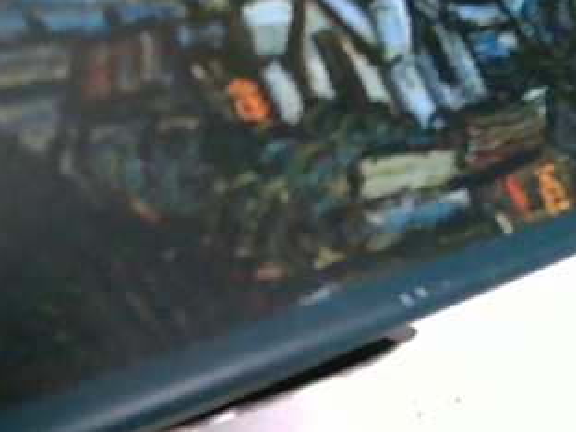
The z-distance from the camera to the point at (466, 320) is 15.1 centimeters.
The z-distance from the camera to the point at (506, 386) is 15.0 centimeters.
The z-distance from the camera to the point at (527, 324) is 16.0 centimeters.
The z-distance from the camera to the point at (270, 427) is 11.9 centimeters.
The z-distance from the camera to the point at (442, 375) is 14.3 centimeters.
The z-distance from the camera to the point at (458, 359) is 14.6 centimeters.
